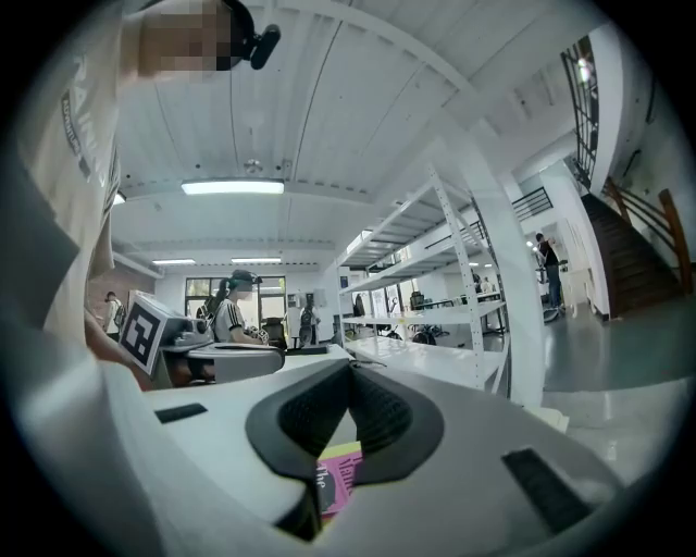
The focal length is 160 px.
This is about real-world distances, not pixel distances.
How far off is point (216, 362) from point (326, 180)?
8.004ft

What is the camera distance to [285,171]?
181.9 centimetres

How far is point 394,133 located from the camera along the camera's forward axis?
1.453 meters

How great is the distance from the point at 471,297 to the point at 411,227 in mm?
1029

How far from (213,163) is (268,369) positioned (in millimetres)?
2416

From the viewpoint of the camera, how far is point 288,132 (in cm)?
130.9

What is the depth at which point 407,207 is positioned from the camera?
3.831 ft

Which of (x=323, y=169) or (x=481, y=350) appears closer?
(x=481, y=350)

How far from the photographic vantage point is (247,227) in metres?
2.904

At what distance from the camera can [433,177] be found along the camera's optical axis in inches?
35.27

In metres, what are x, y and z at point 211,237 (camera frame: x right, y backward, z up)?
(-3.012, -2.921, 0.802)

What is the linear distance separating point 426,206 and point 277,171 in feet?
5.944

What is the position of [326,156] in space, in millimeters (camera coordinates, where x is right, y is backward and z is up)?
(-269, -1702, 1413)

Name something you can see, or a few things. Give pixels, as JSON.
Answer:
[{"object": "book", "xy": [334, 484]}]

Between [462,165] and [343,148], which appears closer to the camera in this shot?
[462,165]

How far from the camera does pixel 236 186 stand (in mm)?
1456

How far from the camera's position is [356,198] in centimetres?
234.4

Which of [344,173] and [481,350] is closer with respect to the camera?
[481,350]
